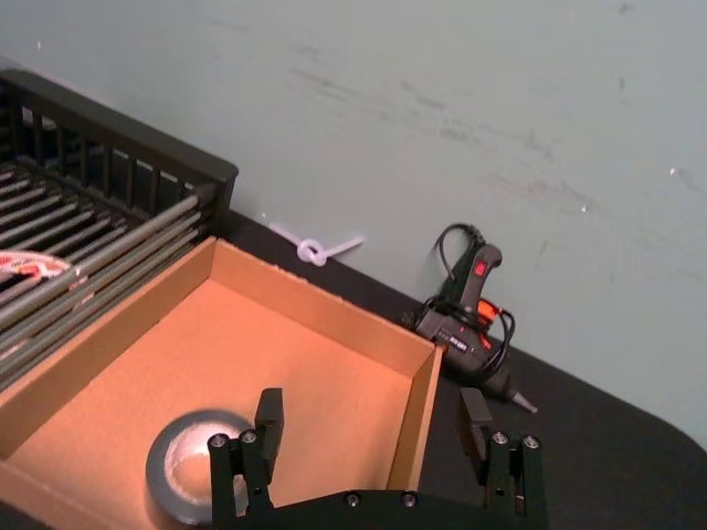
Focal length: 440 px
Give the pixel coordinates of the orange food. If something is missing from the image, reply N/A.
N/A
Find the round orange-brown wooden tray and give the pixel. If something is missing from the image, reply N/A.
N/A
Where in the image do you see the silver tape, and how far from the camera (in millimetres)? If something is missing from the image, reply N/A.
189,464, 240 millimeters
